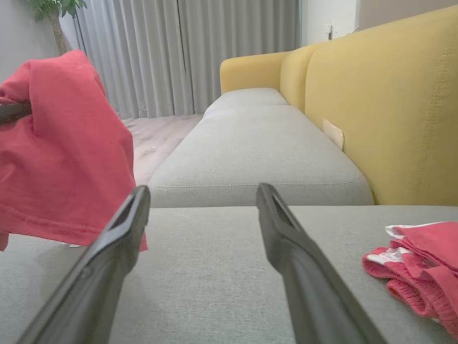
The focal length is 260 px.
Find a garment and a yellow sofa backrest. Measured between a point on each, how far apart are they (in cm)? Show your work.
Garment: pixel (59, 161), depth ≈ 22.4 cm
Yellow sofa backrest: pixel (435, 102), depth ≈ 44.9 cm
Difference in the image plane ≈ 54.3 cm
Depth difference = 44.9 - 22.4 = 22.5 cm
Distance = √(difference in the image plane² + depth difference²) = √(54.3² + 22.5²) = 58.8 cm
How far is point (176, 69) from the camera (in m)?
3.63
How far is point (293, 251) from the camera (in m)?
0.07
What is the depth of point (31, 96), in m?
0.23
